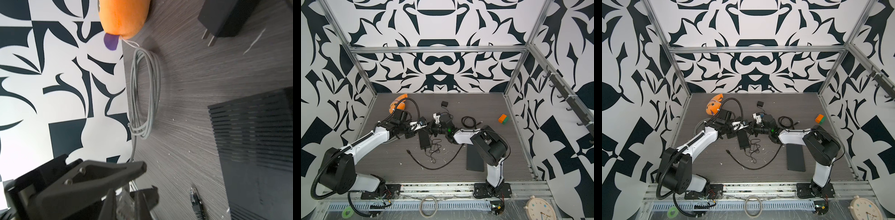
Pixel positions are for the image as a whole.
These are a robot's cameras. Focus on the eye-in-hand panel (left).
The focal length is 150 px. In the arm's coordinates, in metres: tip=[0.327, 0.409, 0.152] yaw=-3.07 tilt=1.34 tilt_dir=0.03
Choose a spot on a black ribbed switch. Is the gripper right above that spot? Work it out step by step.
Black ribbed switch: at (273, 150)
Spot straight below the gripper: (257, 166)
Offset right in the image ≈ 0.004 m
Offset up in the image ≈ 0.018 m
Image right, in the arm's axes = (cos(yaw), sin(yaw)) = (cos(-3.07), sin(-3.07)) = (-0.997, -0.072)
Image up, in the arm's axes = (-sin(yaw), cos(yaw)) = (0.072, -0.997)
Move = offset right × image right + offset up × image up = 0.004 × (-0.997, -0.072) + 0.018 × (0.072, -0.997) = (-0.003, -0.018) m
Target = tip + move = (0.327, 0.409) + (-0.003, -0.018) = (0.324, 0.391) m
Distance to move = √((-0.003)² + (-0.018)²) = 0.018 m
Lined up (within 0.02 m)? 0.018 < 0.02, so yes
